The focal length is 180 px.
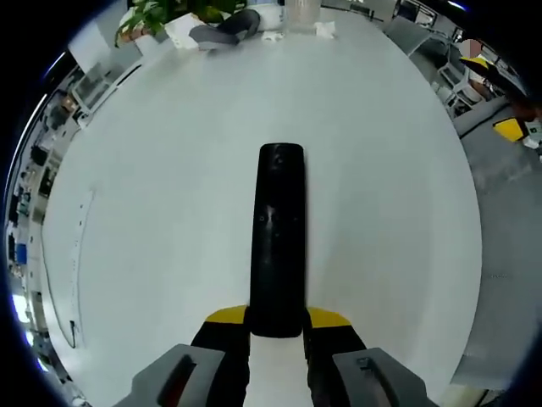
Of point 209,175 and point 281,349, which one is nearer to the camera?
point 281,349

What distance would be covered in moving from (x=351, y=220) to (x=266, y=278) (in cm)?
8.2

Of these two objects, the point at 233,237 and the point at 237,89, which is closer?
the point at 233,237

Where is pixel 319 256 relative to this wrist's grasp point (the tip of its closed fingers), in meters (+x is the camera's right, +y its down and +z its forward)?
(0.033, -0.021, 0.009)

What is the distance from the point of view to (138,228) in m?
0.146

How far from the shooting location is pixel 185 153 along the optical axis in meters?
0.165

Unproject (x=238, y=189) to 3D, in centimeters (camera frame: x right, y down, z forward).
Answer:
(-3.6, -2.4, 15.0)

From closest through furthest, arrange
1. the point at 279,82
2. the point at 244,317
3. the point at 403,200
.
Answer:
the point at 244,317 < the point at 403,200 < the point at 279,82

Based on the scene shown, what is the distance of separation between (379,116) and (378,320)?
0.721ft

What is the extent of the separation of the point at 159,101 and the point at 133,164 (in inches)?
5.18

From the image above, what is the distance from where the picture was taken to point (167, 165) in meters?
0.163

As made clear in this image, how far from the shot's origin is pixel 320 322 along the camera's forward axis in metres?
0.081

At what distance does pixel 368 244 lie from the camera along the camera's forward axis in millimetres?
133

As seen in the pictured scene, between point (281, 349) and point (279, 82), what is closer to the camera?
point (281, 349)

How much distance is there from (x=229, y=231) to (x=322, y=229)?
2.95 inches

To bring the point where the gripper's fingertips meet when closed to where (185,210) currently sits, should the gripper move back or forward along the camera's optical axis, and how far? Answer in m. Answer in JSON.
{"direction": "forward", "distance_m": 0.024}

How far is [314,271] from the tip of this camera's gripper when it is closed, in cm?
3.1

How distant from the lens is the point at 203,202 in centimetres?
14.9

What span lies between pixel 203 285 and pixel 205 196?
0.255ft

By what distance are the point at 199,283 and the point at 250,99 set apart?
20.6 cm

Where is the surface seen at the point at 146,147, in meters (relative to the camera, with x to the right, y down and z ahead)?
(-0.178, -0.092, 0.174)

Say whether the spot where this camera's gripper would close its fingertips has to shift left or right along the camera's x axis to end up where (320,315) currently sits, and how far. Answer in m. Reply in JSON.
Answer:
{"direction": "right", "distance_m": 0.025}

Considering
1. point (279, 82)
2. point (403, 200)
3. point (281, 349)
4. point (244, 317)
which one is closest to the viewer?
point (244, 317)

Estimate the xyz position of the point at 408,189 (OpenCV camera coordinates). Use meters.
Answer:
(0.127, -0.028, 0.144)

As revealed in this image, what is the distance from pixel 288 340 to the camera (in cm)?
11.7

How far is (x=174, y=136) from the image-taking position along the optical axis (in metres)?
0.173

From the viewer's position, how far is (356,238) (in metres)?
0.135
